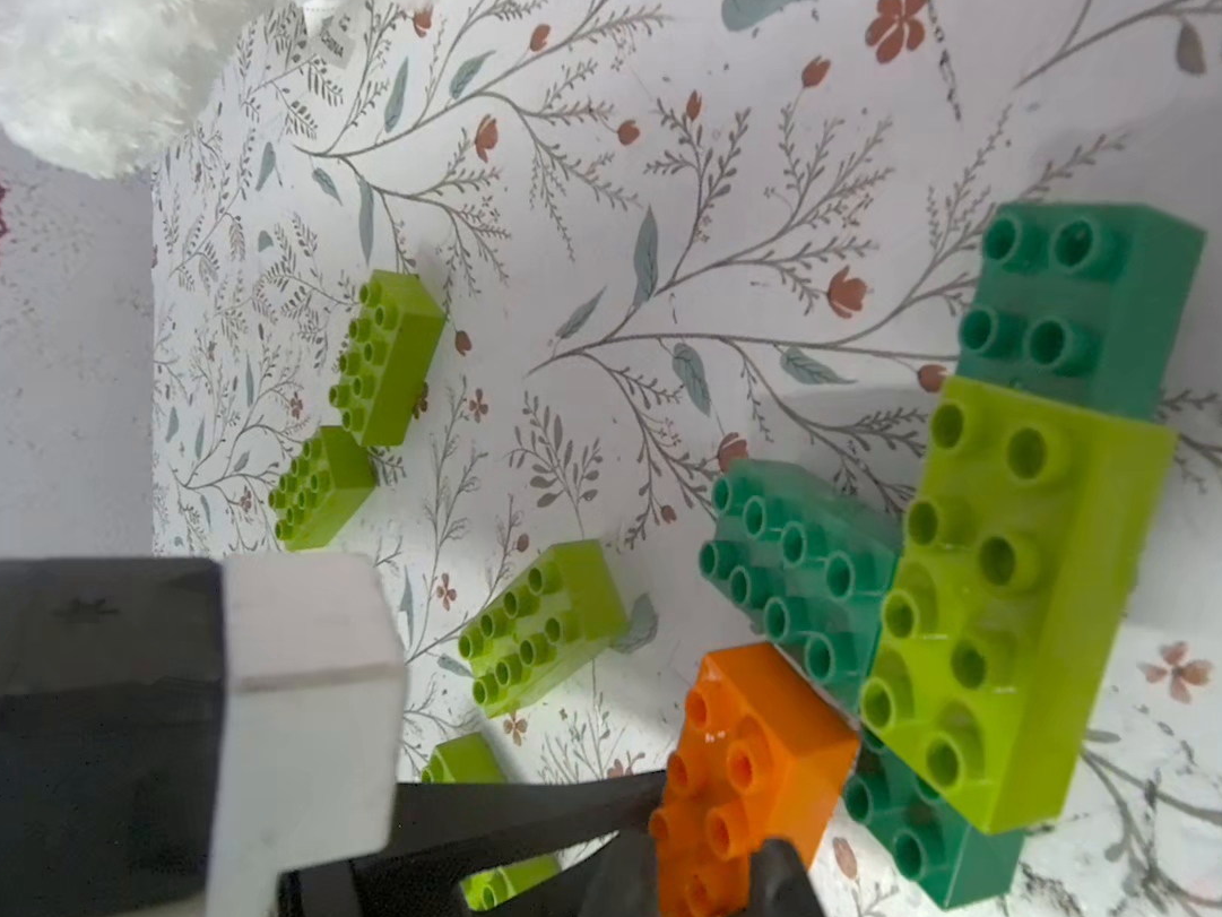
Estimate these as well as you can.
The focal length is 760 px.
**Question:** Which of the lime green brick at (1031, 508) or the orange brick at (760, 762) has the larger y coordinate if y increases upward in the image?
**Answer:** The lime green brick.

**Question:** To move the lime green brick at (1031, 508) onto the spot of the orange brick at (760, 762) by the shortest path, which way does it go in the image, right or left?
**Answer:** Left.

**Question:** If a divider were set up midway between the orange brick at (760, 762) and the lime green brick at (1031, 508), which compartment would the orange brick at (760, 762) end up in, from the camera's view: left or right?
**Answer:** Left.

